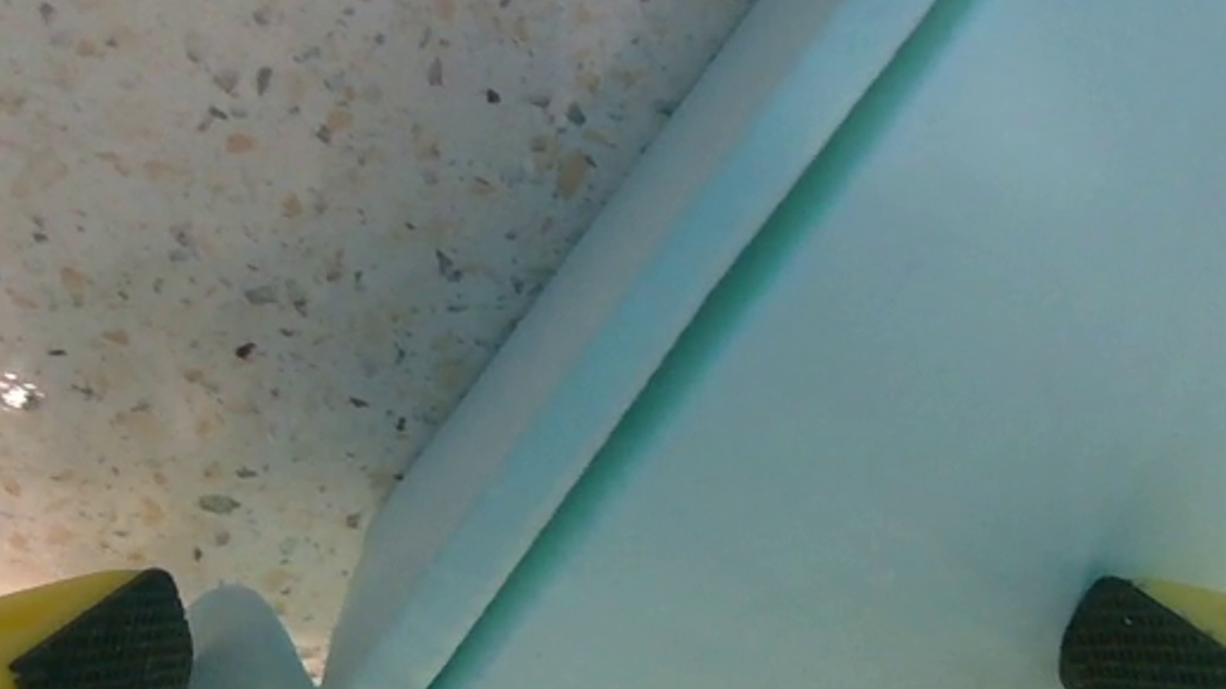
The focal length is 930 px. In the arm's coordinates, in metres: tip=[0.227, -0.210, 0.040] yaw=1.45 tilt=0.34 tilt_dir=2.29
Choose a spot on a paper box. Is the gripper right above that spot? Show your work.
Paper box: pixel (1000, 430)
Spot straight below the gripper: (630, 623)
Error right in the image ≈ 0.033 m
Error up in the image ≈ 0.021 m
Image right, in the arm's axes = (cos(yaw), sin(yaw)) = (cos(1.45), sin(1.45)) = (0.121, 0.993)
Image up, in the arm's axes = (-sin(yaw), cos(yaw)) = (-0.993, 0.121)
Move = error right · image right + error up · image up = 0.033 · (0.121, 0.993) + 0.021 · (-0.993, 0.121) = (-0.017, 0.035) m
Goal = tip + move = (0.227, -0.210) + (-0.017, 0.035) = (0.210, -0.175) m
Distance to move = √((-0.017)² + 0.035²) = 0.039 m
Lined up (within 0.02 m)? 0.039 ≥ 0.02, so no
